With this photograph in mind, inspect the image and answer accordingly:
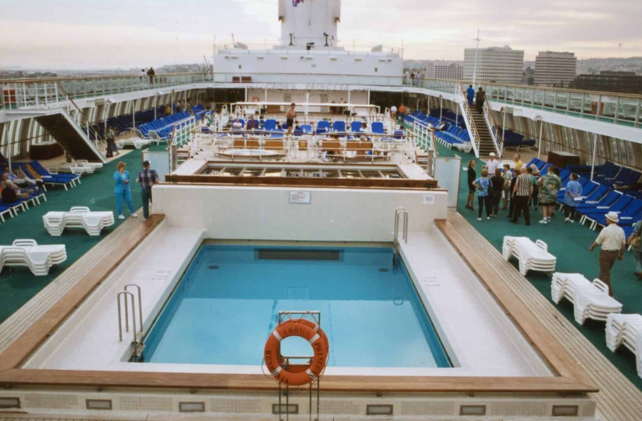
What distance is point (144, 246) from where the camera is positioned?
10115 mm

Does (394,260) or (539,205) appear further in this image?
(539,205)

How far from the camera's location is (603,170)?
16.8 metres

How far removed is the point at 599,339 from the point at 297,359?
382cm

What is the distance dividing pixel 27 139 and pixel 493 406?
19631mm

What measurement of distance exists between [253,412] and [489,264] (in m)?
5.76

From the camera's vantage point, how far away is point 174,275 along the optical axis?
30.1 feet

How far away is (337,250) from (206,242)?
2730mm

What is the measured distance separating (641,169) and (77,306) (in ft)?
50.7

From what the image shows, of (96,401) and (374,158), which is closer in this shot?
(96,401)

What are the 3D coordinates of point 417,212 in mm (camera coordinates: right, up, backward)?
(1955, -31, -11635)

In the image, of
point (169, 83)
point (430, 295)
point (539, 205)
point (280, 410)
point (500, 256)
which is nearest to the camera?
point (280, 410)

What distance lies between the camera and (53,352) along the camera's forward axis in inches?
253

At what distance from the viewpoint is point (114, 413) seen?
5.42 metres

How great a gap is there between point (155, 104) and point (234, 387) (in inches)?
1131

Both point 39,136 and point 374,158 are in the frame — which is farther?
point 39,136

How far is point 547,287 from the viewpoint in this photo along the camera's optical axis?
29.3ft

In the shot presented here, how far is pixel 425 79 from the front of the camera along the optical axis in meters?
32.8

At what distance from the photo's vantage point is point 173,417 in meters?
5.37

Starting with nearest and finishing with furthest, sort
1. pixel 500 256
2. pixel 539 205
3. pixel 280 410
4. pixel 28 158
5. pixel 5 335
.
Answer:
pixel 280 410, pixel 5 335, pixel 500 256, pixel 539 205, pixel 28 158

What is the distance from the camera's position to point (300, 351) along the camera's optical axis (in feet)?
26.1

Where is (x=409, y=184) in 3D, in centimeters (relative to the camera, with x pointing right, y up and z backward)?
(187, 56, -1210)

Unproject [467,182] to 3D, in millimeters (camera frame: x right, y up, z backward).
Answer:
(4346, 823, -17170)
